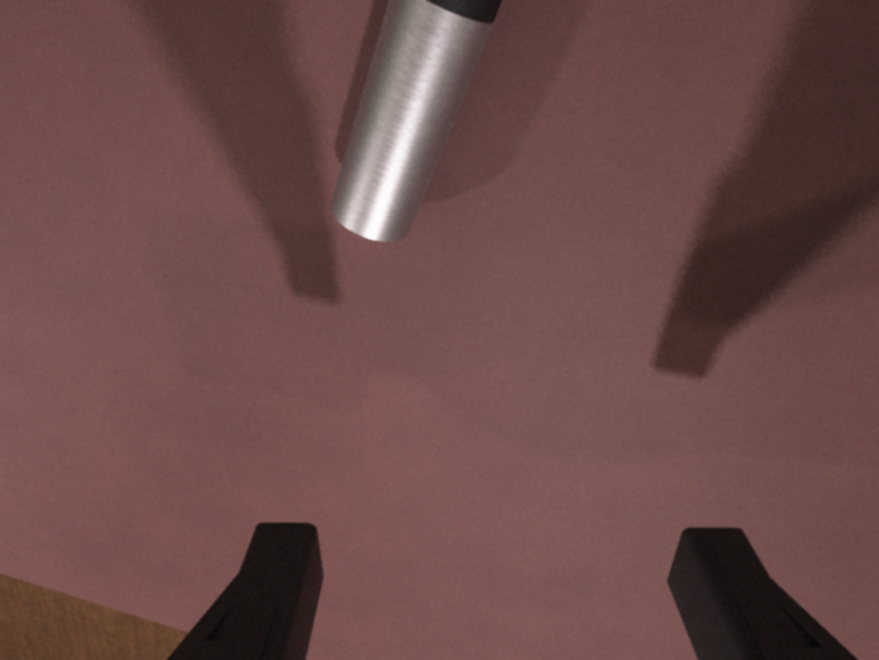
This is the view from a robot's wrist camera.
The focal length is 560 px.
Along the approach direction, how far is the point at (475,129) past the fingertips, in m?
The point at (475,129) is 0.030 m ahead.
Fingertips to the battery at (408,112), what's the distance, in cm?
It measures 7.4 cm.
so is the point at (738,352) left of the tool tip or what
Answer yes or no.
No
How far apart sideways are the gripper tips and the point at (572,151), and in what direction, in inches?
Roughly 0.4 in right for the point at (572,151).
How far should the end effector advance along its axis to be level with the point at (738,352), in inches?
1.0 in forward.
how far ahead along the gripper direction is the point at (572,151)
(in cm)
The point at (572,151) is 2.7 cm ahead.
